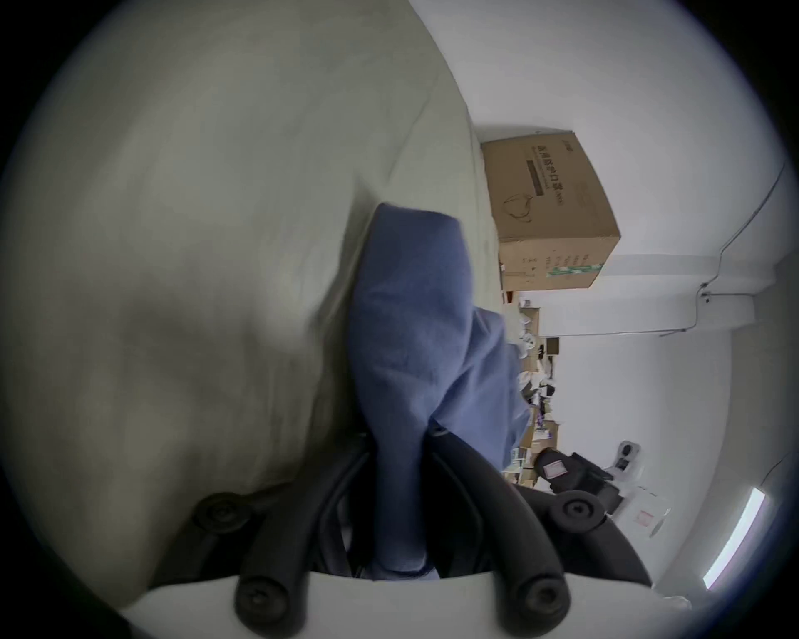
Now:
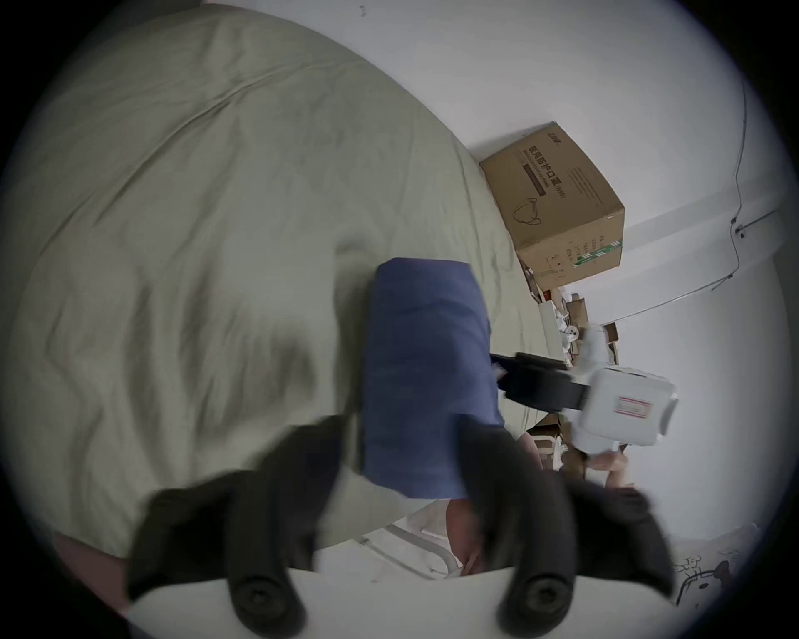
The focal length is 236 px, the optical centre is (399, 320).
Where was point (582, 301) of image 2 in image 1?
[537, 310]
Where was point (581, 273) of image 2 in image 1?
[550, 284]
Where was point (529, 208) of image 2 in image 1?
[521, 203]
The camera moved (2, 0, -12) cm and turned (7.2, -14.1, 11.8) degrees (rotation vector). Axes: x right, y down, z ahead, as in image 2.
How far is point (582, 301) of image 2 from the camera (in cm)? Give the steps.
In image 1: (537, 310)
Lens distortion: too large to triangulate
Depth by eye ≈ 147.9 cm
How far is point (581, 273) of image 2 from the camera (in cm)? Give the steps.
In image 1: (550, 284)
Lens distortion: too large to triangulate
Depth by eye ≈ 96.8 cm
